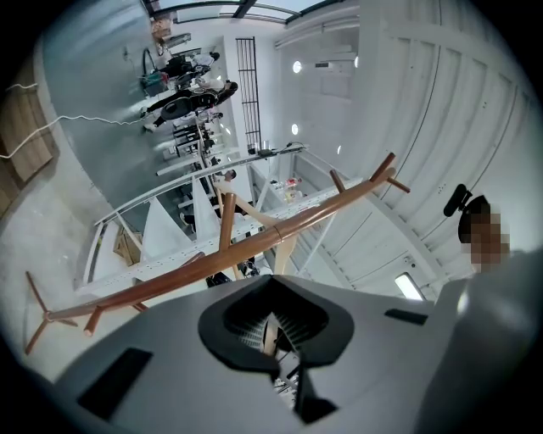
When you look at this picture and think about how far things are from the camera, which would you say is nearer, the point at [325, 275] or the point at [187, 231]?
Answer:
the point at [187, 231]
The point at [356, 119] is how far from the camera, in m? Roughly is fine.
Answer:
roughly 1.2 m
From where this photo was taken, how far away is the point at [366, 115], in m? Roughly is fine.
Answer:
roughly 1.0 m
